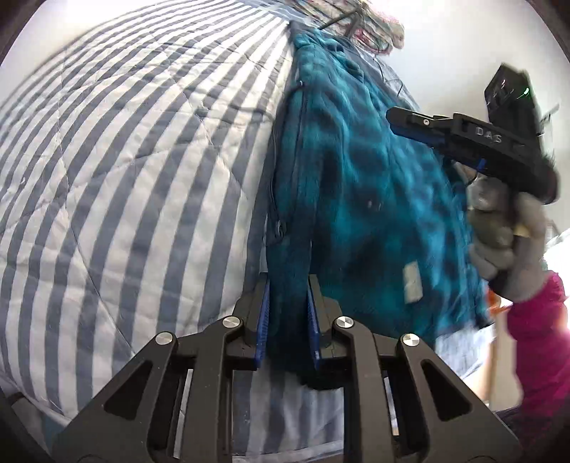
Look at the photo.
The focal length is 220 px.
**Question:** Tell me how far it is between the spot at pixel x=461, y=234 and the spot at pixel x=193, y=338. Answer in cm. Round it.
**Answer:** About 43 centimeters apart.

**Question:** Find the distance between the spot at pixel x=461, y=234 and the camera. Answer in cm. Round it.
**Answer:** 31 centimeters or so.

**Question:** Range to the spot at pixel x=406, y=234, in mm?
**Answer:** Its depth is about 178 millimeters.

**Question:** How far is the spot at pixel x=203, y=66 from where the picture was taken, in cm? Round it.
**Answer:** Around 17 centimeters.

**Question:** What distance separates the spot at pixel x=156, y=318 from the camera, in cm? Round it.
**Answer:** Roughly 9 centimeters.

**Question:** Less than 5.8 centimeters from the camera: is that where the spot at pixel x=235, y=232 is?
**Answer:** no

